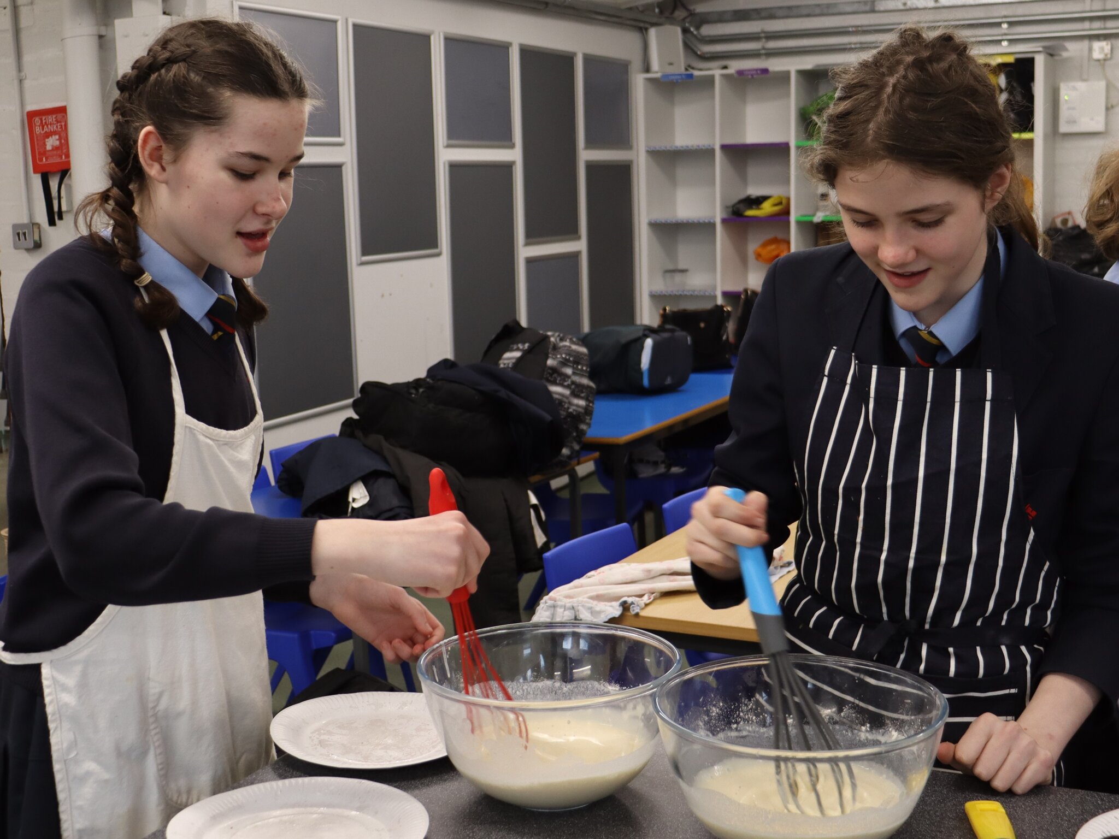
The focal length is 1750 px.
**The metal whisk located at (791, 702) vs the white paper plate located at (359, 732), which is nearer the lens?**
the metal whisk

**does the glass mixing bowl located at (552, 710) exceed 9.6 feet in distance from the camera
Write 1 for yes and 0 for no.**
0

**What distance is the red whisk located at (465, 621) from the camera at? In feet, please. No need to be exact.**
5 feet

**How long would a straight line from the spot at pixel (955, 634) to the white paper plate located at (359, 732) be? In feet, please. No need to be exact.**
2 feet

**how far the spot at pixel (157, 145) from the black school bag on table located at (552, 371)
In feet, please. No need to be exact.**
7 feet

